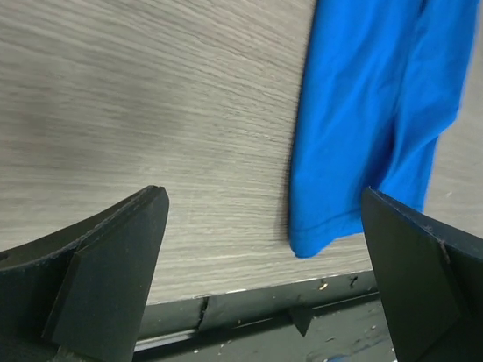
fingertips to the blue cloth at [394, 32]	20.4 cm
